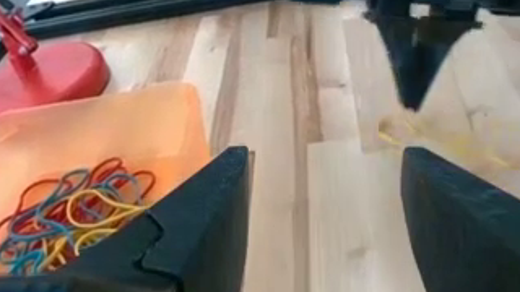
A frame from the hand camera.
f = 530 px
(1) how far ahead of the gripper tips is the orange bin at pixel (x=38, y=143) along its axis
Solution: 31.3 cm
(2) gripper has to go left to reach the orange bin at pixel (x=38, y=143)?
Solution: yes
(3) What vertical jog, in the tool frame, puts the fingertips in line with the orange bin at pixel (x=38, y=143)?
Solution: down 15.5 cm
